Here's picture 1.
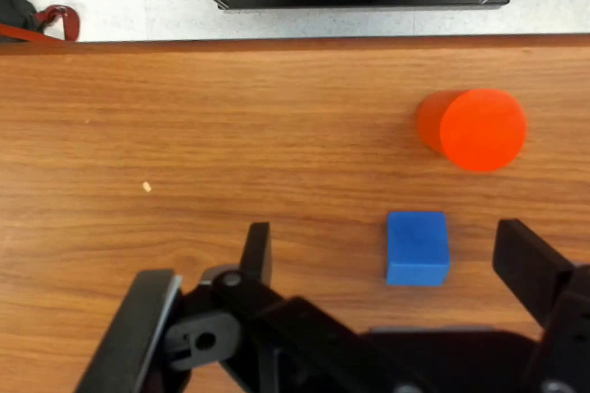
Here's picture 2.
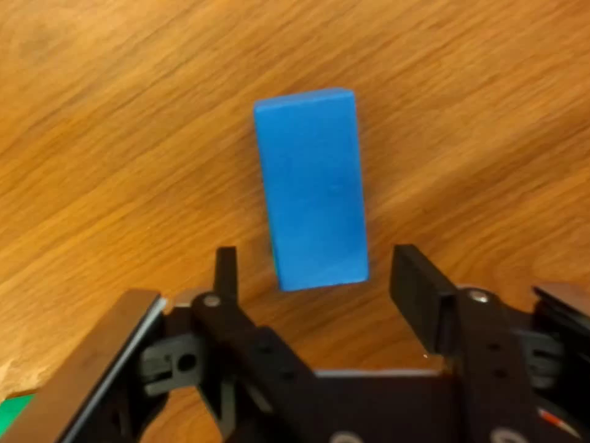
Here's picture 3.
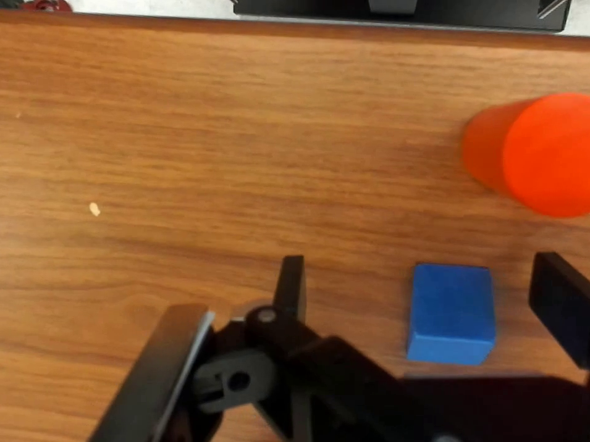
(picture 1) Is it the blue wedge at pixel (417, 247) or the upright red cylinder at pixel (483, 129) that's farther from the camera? the blue wedge
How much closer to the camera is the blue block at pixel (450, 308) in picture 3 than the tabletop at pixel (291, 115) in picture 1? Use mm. 51 mm
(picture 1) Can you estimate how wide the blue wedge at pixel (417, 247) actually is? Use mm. approx. 30 mm
